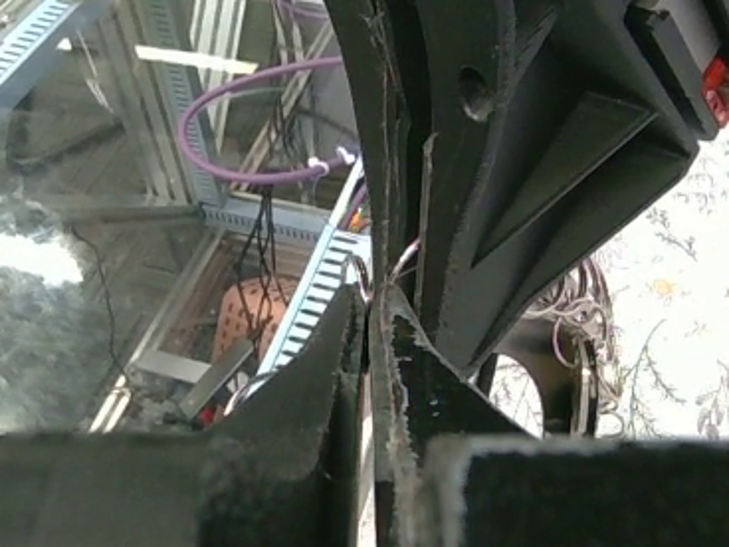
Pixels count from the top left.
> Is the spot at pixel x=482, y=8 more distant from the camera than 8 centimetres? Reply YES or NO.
YES.
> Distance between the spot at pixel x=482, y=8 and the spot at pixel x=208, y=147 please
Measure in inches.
20.9
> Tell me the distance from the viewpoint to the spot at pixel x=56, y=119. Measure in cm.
64.6
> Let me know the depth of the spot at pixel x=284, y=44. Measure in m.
0.703
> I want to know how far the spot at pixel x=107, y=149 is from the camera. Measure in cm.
61.9
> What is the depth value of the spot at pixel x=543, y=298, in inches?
7.6
